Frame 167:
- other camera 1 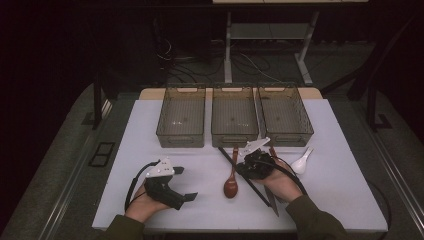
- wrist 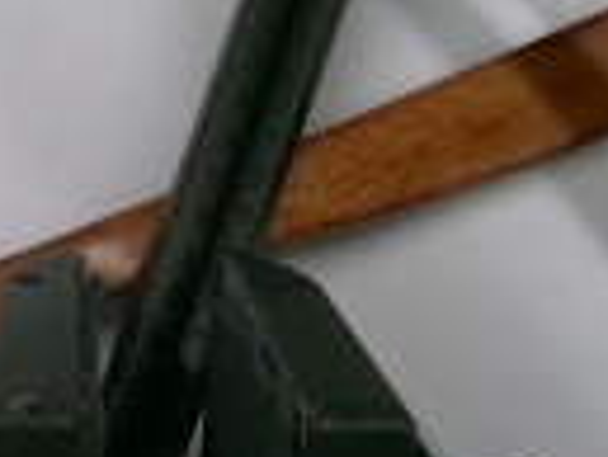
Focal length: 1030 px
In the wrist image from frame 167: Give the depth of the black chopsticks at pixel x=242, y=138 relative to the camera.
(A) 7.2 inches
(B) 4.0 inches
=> (B)
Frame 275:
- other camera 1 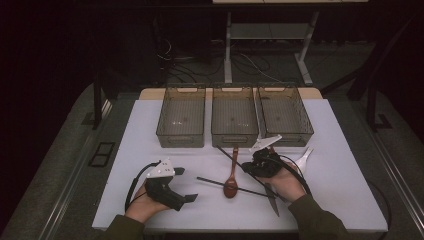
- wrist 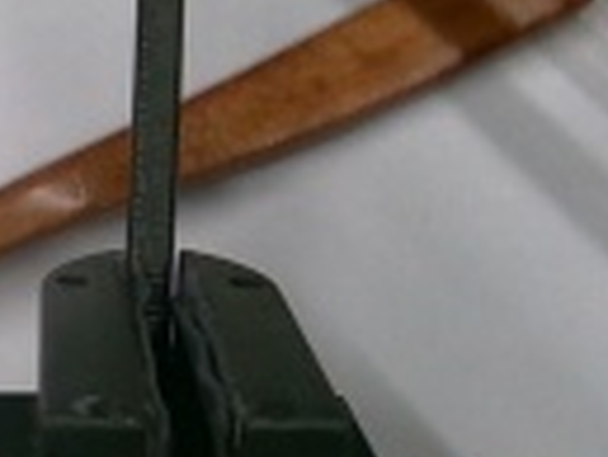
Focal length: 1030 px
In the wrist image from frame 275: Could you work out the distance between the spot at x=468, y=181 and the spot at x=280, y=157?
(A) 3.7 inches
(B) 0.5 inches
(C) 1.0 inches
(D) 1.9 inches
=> (C)
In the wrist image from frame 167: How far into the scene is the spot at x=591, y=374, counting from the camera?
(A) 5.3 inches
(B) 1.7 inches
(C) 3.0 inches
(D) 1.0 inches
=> (A)
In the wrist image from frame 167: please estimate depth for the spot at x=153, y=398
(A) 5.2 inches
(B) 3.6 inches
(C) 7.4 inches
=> (B)
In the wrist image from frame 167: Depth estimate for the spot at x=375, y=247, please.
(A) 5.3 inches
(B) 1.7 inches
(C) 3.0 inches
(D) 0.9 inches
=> (A)
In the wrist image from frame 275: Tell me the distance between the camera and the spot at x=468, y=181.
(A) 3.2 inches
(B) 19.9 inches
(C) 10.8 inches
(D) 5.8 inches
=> (D)
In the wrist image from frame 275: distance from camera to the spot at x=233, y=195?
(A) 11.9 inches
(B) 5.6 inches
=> (B)
